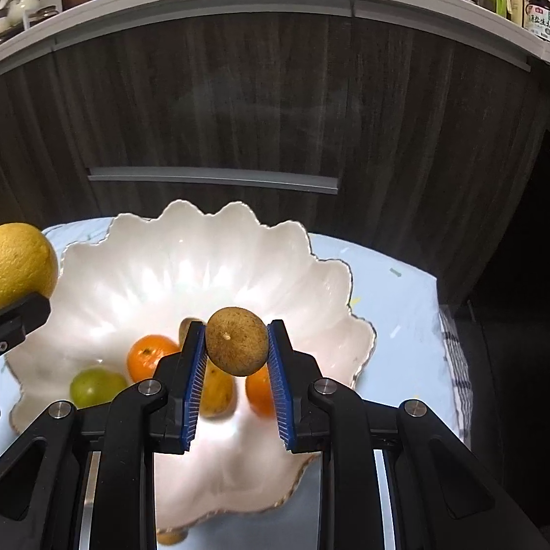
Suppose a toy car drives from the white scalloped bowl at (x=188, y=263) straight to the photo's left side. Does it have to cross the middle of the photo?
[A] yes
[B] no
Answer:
B
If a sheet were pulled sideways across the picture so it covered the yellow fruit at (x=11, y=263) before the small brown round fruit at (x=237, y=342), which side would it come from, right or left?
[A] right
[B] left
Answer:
B
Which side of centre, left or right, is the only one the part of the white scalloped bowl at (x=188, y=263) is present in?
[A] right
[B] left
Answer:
B
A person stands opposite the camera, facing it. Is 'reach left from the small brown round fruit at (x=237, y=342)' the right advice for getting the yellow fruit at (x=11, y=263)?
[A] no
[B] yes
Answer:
A
